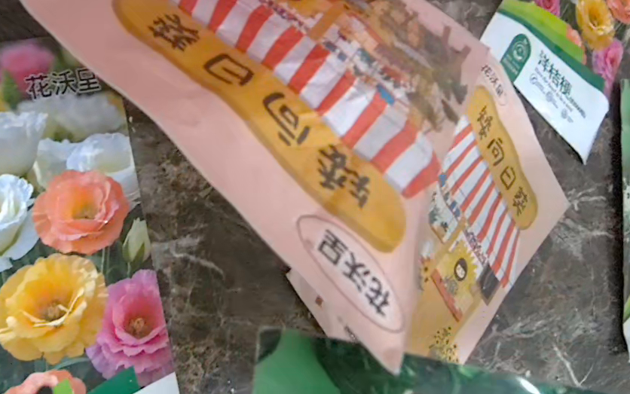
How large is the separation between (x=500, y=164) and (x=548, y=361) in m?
0.119

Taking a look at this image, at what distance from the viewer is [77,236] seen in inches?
7.04

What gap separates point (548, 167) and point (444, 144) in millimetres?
104

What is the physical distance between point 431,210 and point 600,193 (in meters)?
0.158

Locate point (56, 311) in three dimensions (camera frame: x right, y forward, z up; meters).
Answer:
(-0.095, 0.176, -0.039)

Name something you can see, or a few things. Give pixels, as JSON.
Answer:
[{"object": "peach shop-drawing packet", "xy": [285, 123]}]

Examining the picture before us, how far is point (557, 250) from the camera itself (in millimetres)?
350

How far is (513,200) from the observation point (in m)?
0.319

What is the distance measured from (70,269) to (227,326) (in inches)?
2.77

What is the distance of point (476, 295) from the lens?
0.302 m

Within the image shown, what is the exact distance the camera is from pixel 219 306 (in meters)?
0.215

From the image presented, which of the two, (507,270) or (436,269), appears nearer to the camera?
(436,269)

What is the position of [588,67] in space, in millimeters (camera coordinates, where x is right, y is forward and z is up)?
(172, 361, 81)

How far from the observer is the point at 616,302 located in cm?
39.0

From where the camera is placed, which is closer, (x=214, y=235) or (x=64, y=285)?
(x=64, y=285)

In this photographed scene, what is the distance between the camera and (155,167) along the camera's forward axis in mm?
195

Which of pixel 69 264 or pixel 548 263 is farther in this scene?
pixel 548 263

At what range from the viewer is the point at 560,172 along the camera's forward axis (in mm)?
350
